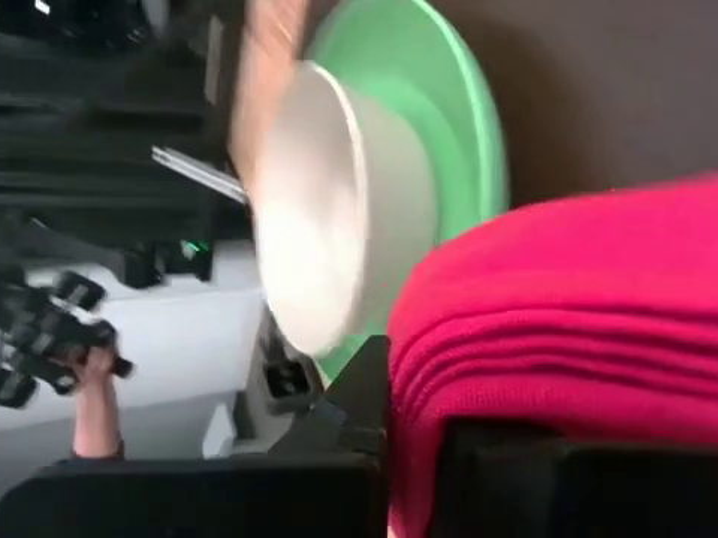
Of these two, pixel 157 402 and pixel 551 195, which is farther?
pixel 157 402

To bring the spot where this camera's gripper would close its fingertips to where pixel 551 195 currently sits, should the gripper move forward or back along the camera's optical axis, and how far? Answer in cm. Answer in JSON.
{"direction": "forward", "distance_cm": 11.0}

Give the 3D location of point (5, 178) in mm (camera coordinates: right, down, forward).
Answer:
(-1669, -427, 2225)

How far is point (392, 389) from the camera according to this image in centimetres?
7.9

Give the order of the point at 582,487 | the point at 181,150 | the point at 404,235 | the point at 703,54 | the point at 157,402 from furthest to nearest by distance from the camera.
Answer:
the point at 157,402
the point at 181,150
the point at 404,235
the point at 703,54
the point at 582,487

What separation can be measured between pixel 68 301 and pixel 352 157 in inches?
19.53

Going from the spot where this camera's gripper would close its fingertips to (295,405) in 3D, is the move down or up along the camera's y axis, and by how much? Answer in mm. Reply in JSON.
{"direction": "down", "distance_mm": 107}

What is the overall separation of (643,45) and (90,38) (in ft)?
11.631

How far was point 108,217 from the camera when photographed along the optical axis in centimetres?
250.2

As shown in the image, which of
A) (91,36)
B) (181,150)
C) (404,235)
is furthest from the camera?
(91,36)

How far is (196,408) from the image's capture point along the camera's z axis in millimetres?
3485

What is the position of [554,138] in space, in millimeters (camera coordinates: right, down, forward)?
(86, -58, 216)

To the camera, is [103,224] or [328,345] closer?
[328,345]

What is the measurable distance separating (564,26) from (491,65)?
44mm

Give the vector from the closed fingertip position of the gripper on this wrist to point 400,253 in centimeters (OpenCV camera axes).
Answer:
(1.3, -2.7, 14.2)

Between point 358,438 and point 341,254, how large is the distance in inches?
12.53

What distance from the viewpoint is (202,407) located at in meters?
3.508

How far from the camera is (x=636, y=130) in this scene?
0.600 ft

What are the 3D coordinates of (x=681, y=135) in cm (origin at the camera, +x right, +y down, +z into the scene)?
(11.2, -4.6, 16.9)

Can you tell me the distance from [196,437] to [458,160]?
3664 millimetres

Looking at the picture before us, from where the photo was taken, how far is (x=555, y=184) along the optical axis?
216 millimetres

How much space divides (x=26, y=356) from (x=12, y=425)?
281.0cm

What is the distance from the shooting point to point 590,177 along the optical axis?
20.1 cm

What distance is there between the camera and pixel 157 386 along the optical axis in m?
3.235

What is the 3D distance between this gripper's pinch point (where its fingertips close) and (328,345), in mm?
160

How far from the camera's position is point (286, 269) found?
37.2 cm

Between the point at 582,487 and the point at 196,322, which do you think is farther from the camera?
the point at 196,322
